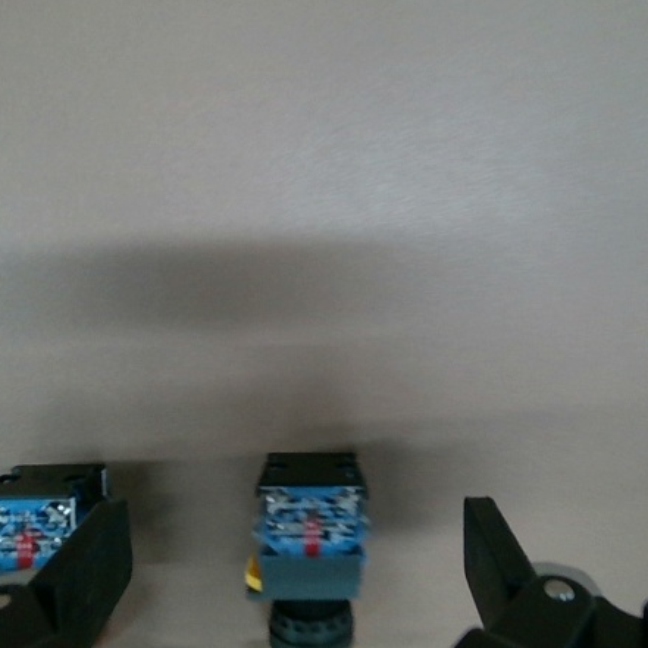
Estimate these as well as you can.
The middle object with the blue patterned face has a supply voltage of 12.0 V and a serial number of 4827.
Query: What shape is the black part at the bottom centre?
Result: It looks rounded, like a short cylinder or wheel.
Query: How much more must the gripper move forward for its fingers to be level with the spot at (253, 575)? (in cm)
Result: 2.1cm
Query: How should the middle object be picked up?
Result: Centre the open jaws on its sides and close them gently, so its small parts aren't damaged.
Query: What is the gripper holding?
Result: It doesn't appear to be holding anything, as its jaws are apart with a gap around the middle object.
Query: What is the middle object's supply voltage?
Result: Its supply voltage is 12.0 V.
Query: For alignment with the spot at (253, 575), how much vertical motion in the tool frame does the gripper need? (in cm)
Result: 3.4cm down
Query: How far across, left or right, is the spot at (253, 575) from the jaws? (in cm)
Result: 1.6cm to the left
